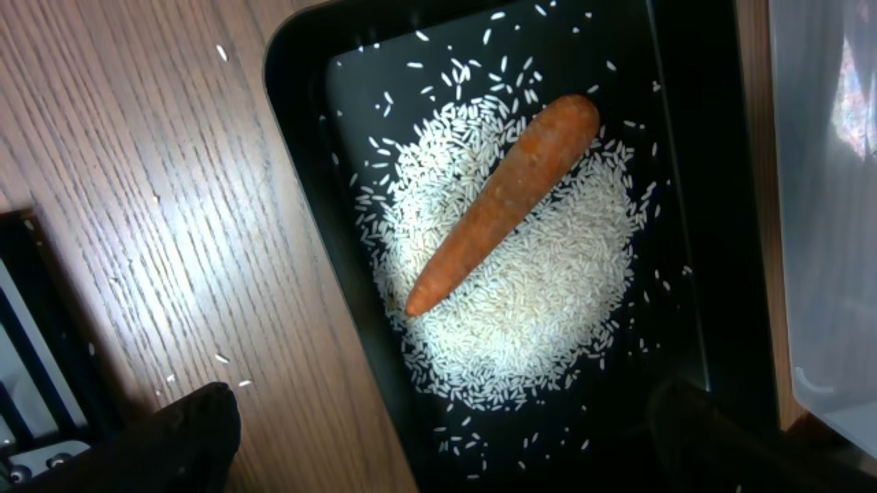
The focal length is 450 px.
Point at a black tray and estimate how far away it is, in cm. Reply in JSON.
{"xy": [705, 319], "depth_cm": 25.1}
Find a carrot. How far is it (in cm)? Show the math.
Pixel: (555, 138)
Edges: (405, 311), (589, 101)
Size in the image = √((589 − 405)² + (311 − 101)²) = 279 px
Actual size ≈ 12.9 cm
Distance from the camera = focal length × actual size ÷ size in the image = 450 × 12.9 ÷ 279 = 20.8 cm
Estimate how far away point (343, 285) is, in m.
0.196
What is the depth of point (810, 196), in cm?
23.1
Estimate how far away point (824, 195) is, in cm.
22.4
